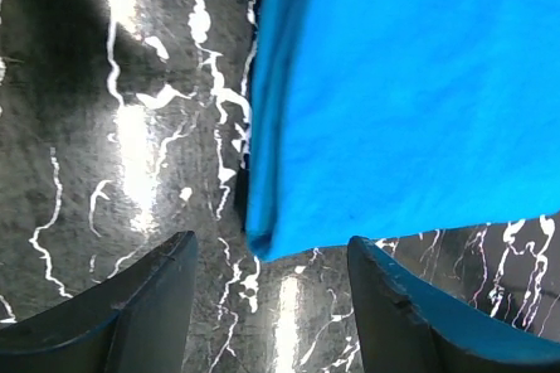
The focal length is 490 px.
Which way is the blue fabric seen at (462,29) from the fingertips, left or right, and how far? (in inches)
right: 3.4 in
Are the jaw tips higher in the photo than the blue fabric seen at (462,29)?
no
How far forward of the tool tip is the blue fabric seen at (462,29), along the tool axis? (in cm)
11.9 cm
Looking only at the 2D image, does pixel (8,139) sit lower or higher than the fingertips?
higher
